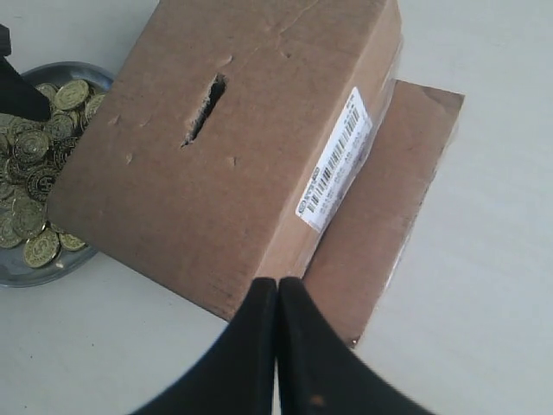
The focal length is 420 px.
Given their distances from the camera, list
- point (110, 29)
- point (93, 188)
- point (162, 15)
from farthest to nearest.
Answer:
1. point (110, 29)
2. point (162, 15)
3. point (93, 188)

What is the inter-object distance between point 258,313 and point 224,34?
0.639 feet

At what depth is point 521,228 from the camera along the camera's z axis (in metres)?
0.288

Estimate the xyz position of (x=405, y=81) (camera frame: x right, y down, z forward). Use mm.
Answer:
(103, -86, 336)

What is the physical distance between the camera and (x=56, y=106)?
389 mm

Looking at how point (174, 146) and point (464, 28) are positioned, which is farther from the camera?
point (464, 28)

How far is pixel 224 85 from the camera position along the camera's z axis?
0.781 feet

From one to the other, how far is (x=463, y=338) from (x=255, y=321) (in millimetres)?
235

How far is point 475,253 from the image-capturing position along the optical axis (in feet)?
0.952

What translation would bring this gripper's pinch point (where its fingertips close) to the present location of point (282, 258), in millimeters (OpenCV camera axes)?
(4, 4, 108)

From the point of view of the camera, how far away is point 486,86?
322 mm

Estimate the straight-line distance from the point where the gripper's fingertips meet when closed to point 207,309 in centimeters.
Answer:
9.7

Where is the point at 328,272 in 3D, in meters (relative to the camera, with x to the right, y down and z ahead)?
(0.038, 0.058, 0.305)

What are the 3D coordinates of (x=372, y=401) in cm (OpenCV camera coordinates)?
(1.4, 3.1, 6.3)

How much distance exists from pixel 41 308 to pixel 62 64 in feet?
0.722

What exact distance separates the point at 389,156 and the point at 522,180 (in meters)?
0.090

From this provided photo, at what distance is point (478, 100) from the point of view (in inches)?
12.59

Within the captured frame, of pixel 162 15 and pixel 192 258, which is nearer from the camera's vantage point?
pixel 192 258

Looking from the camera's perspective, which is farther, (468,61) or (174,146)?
(468,61)

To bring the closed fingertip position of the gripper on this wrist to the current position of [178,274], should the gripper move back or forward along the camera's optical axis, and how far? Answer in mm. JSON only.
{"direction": "forward", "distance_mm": 94}

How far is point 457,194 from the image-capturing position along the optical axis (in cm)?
30.4

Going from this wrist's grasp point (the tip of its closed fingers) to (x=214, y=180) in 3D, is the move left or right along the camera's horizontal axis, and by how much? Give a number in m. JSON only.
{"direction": "left", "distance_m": 0.031}

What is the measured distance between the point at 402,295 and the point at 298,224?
11.1 centimetres

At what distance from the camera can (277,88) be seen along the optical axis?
9.14 inches

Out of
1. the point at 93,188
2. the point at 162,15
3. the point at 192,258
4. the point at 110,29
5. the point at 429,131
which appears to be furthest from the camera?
the point at 110,29

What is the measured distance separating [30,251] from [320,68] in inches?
11.18

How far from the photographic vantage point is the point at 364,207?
31.2 cm
